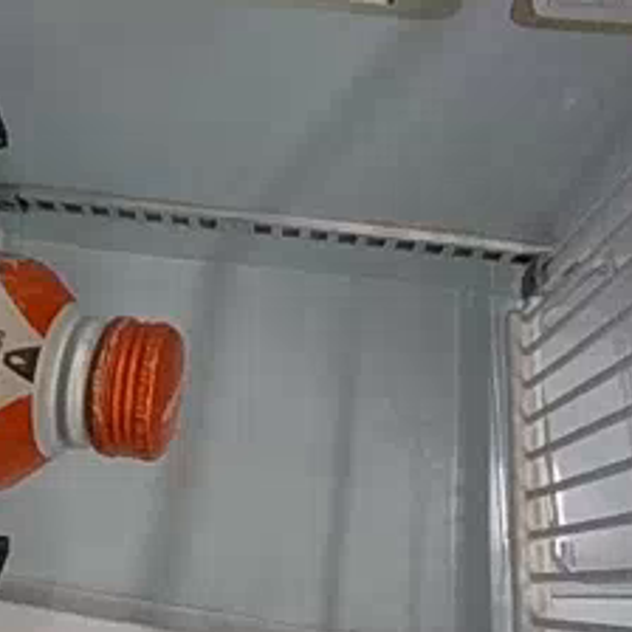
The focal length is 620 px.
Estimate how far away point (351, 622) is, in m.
0.274
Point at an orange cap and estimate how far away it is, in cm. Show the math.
Location: (136, 379)
Edge pixels: (129, 454), (140, 322)
Span in the image = √((140 - 129)² + (454 - 322)²) = 132 px
True span ≈ 3.4 cm
Distance from the camera = focal length × true span / span in the image = 620 × 3.4 / 132 = 16.0 cm
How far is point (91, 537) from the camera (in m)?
0.289
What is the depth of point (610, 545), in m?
0.223
